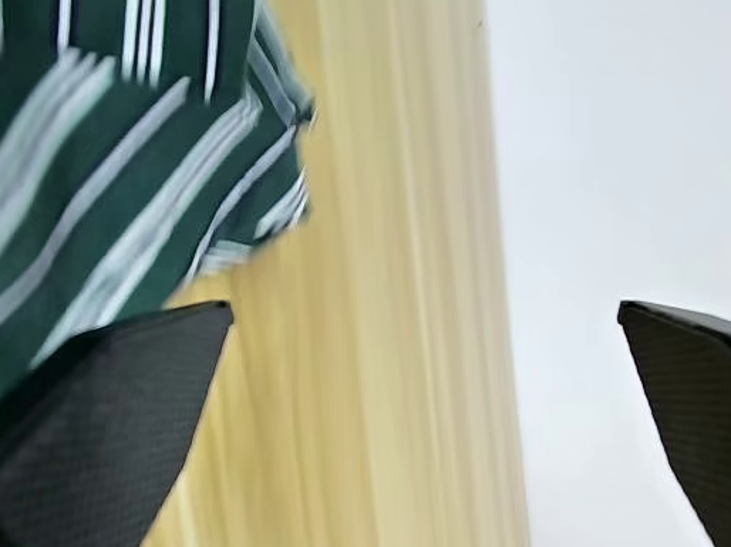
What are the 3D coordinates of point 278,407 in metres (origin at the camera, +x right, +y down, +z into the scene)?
(-0.049, 0.075, 0.243)

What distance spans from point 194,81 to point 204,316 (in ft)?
0.470

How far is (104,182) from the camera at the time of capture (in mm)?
169

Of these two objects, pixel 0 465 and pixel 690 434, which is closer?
pixel 0 465

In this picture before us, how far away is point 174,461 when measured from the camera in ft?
0.242

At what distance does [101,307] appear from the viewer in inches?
6.71

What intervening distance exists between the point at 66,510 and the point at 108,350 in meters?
0.019

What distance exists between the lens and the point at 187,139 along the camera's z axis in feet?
0.620

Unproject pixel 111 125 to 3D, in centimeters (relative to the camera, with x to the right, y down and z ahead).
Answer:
(-9.6, -5.6, 16.9)

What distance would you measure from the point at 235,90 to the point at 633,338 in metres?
0.190

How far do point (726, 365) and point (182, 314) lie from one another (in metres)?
0.087

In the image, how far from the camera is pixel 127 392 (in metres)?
0.062

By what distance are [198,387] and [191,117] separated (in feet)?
0.477

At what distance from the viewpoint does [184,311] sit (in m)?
0.081

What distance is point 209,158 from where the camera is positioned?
0.197m

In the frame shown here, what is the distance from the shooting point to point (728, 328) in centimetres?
6.5

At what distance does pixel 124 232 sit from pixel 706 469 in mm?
191

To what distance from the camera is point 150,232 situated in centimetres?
18.2

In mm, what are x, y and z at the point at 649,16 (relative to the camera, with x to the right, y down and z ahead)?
(313, -284, 465)
